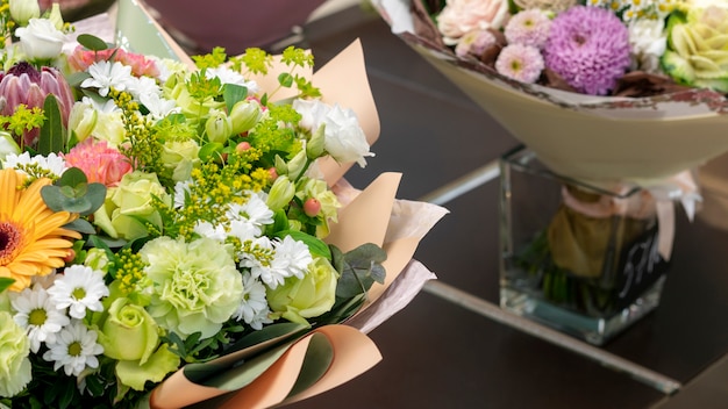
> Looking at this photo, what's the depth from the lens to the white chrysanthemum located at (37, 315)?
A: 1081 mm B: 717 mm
A
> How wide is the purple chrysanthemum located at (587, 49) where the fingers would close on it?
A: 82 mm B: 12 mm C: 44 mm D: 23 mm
A
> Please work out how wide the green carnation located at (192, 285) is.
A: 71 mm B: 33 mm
A
